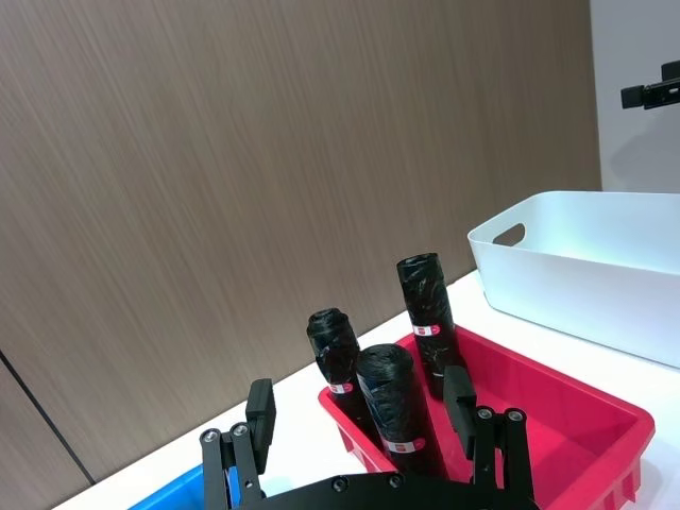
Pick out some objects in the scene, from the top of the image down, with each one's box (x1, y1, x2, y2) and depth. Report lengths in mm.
1. white plastic bin: [469, 191, 680, 368], 425 mm
2. black plastic bag roll: [396, 253, 465, 400], 427 mm
3. black plastic bag roll: [307, 308, 379, 444], 381 mm
4. red plastic basket: [319, 327, 654, 510], 356 mm
5. black plastic bag roll: [357, 344, 446, 477], 291 mm

